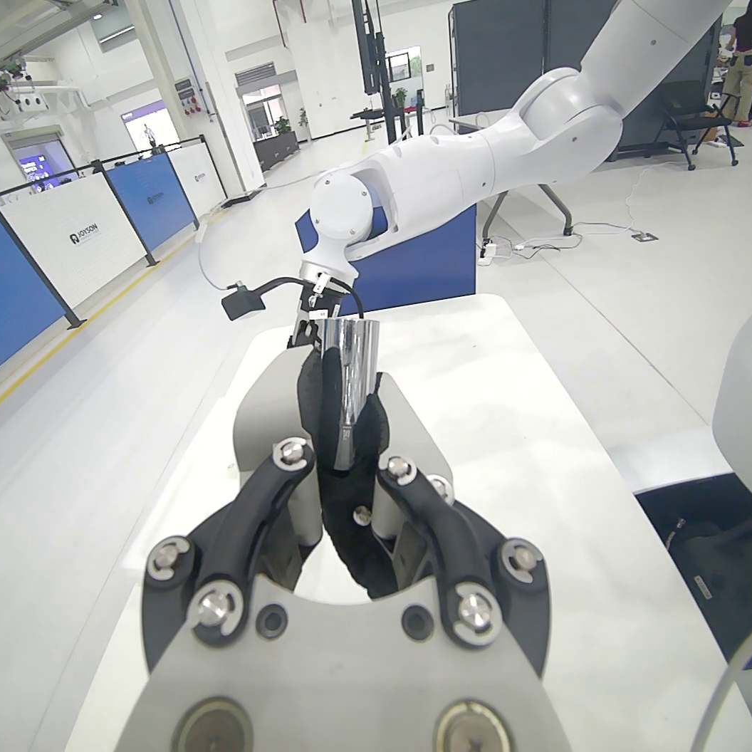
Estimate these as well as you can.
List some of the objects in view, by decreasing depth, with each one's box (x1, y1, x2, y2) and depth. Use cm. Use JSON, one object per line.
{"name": "white partition panel", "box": [167, 142, 226, 217], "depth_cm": 498.8}
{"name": "blue partition panel", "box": [107, 154, 195, 251], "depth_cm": 408.2}
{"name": "white partition panel", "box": [1, 174, 145, 307], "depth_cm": 312.9}
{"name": "dark gray partition screen", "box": [449, 0, 545, 115], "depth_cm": 296.9}
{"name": "black chair", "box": [653, 80, 738, 171], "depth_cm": 290.0}
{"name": "blue partition panel", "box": [296, 206, 476, 315], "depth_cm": 78.9}

